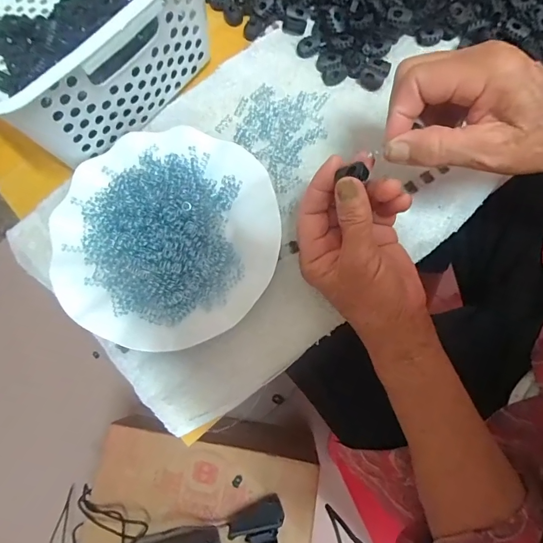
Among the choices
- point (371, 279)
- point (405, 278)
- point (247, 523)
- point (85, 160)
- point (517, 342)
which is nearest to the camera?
point (371, 279)

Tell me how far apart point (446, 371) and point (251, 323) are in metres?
0.153

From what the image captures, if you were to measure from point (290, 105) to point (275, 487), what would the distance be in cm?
48.4

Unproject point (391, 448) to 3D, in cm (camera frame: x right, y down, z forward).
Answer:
(11.0, 16.2, 35.1)

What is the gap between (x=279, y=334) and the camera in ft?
1.008

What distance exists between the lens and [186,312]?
0.304m

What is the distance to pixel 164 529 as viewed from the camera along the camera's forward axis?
0.523 metres

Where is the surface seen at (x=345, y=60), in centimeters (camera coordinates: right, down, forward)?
(6.8, -19.6, 35.6)

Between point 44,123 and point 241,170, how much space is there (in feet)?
0.483

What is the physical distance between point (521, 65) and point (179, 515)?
615mm

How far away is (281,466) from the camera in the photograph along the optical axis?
53.9 cm

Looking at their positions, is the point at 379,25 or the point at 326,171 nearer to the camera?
the point at 326,171

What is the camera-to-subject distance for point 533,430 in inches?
12.50

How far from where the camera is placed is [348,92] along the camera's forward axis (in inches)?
14.14

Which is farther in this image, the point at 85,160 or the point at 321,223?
the point at 85,160

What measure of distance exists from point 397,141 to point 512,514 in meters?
0.269

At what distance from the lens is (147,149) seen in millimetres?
331

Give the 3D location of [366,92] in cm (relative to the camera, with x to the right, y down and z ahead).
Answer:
(8.9, -16.7, 35.9)

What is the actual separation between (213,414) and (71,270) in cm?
16.4

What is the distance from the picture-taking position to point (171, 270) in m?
0.304

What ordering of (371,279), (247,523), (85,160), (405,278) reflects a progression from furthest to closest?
(247,523) > (85,160) > (405,278) > (371,279)

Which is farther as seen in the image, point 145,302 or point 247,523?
point 247,523

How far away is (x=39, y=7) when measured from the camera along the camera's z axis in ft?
1.317
